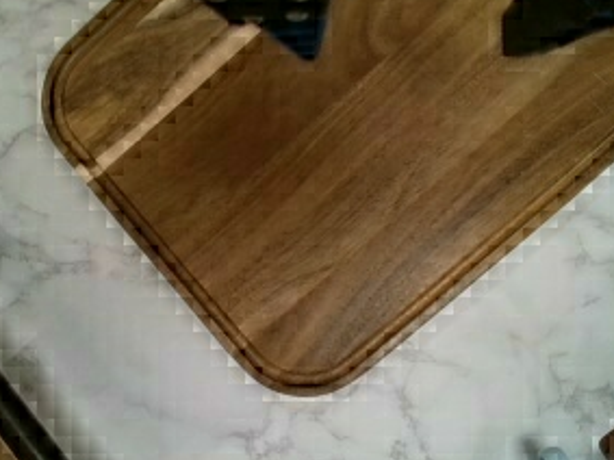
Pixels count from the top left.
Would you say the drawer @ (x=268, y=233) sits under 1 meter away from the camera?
I can't tell, because I don't see any drawer.
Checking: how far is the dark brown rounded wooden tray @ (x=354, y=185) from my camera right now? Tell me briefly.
Its depth is about 0.452 meters.
